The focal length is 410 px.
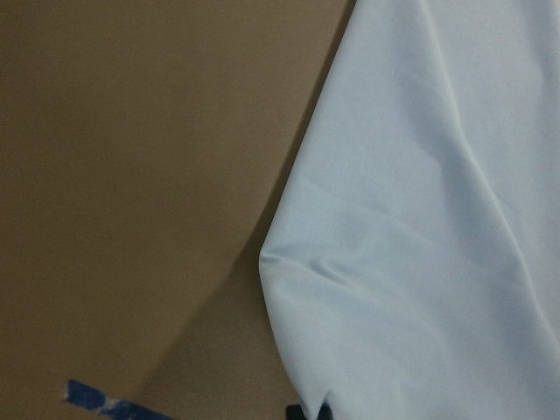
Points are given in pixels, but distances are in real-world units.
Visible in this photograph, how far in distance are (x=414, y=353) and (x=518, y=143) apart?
0.162 m

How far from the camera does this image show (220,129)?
0.211 metres

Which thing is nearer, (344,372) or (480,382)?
(344,372)

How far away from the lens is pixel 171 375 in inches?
7.98

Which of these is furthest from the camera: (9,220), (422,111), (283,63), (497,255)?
(497,255)

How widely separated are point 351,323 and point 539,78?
22.4 centimetres

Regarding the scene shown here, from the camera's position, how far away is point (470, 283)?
26.7 centimetres

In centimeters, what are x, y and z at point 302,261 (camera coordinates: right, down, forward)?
(1.2, 2.7, 22.2)

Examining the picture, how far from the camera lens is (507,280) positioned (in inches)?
10.98

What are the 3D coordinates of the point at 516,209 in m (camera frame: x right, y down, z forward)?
(0.164, -0.002, 0.282)

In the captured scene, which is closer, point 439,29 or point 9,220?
point 9,220

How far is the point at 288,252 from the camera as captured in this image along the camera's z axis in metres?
0.220

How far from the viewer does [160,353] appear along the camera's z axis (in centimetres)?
20.1

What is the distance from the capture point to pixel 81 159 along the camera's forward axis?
18.9 cm

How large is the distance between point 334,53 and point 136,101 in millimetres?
114

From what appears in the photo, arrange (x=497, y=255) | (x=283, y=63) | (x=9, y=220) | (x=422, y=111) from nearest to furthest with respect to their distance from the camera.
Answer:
1. (x=9, y=220)
2. (x=283, y=63)
3. (x=422, y=111)
4. (x=497, y=255)

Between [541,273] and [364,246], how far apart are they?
0.494ft

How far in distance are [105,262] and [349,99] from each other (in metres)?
0.158

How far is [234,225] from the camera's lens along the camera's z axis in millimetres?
214

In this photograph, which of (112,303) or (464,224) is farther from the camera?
(464,224)

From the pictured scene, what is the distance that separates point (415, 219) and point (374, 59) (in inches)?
3.93

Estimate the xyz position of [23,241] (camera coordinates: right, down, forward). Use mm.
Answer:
(-115, 13, 181)

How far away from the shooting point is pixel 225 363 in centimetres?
21.2
